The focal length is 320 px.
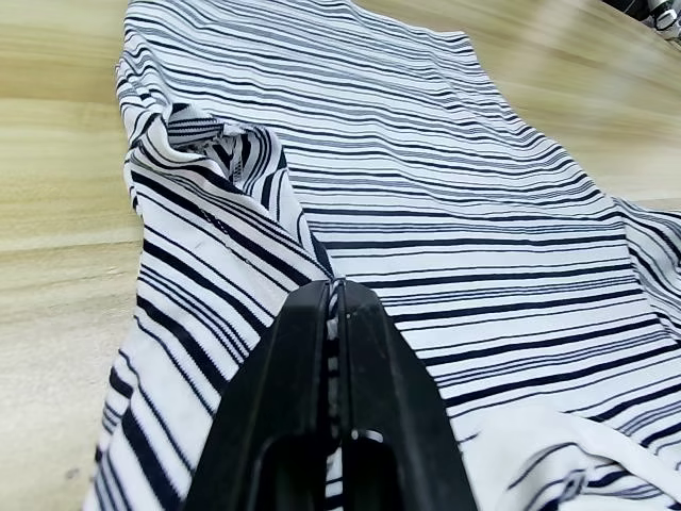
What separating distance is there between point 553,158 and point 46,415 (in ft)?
1.14

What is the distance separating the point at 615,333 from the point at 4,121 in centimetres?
31.4

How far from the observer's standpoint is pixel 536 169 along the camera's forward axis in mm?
254

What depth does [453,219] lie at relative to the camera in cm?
18.8

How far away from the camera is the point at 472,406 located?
13.0cm

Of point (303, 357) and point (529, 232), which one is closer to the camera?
point (303, 357)

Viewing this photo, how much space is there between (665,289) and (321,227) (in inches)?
9.92

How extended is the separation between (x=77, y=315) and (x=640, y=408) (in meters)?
0.25

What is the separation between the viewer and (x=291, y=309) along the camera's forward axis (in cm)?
7.8

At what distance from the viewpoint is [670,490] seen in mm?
124

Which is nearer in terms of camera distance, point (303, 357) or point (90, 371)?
point (303, 357)

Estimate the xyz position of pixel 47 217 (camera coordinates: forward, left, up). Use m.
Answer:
(0.116, 0.107, 0.020)

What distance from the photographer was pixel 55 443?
0.283 feet

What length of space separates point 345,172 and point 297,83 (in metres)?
0.08

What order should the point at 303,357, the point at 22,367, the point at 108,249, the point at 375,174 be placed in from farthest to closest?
the point at 375,174
the point at 108,249
the point at 22,367
the point at 303,357

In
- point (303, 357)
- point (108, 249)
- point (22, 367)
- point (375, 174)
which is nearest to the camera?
point (303, 357)

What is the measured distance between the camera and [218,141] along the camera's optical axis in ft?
0.43

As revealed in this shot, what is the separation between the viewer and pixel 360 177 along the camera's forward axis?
180 millimetres

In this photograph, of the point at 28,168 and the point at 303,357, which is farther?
the point at 28,168

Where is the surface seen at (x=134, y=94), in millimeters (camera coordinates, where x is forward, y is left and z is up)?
(149, 97, 83)

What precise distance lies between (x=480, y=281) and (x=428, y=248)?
3.2 centimetres

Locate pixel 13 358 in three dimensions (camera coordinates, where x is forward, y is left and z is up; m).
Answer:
(0.092, 0.096, -0.024)

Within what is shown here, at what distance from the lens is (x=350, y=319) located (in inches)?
2.92
